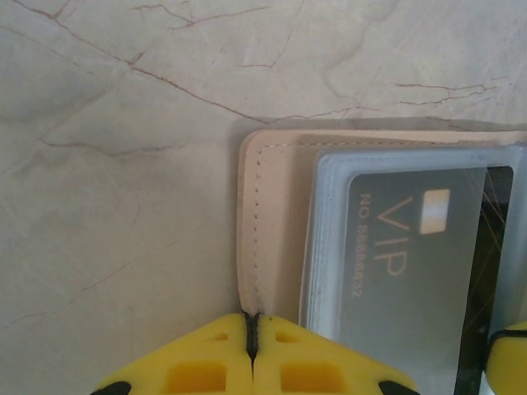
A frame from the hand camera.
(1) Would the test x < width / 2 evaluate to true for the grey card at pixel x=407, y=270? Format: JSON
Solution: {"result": "no"}
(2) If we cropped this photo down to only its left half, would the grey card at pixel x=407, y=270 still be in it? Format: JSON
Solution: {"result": "no"}
